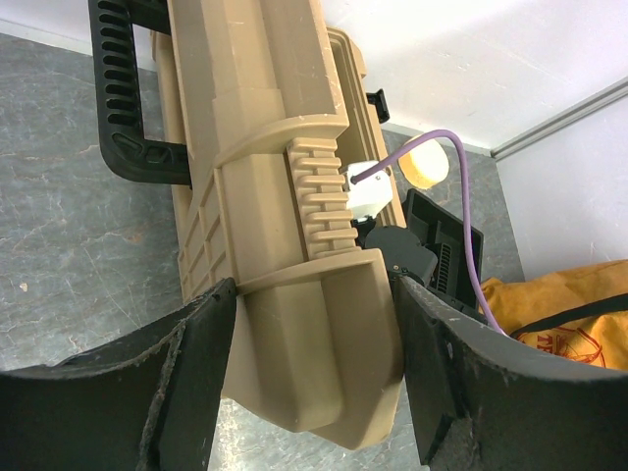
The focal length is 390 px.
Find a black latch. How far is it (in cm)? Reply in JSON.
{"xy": [383, 107], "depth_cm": 58.9}
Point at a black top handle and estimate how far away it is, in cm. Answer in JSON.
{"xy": [133, 157], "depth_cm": 21.9}
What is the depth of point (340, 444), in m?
0.149
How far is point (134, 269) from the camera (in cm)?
48.4
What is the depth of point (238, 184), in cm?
15.7
